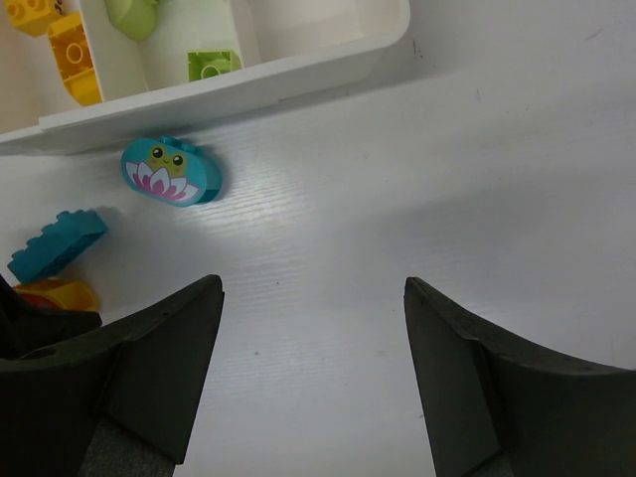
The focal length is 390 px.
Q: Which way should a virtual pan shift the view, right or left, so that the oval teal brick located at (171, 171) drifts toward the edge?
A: Right.
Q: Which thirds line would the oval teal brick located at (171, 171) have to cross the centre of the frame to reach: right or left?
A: Right.
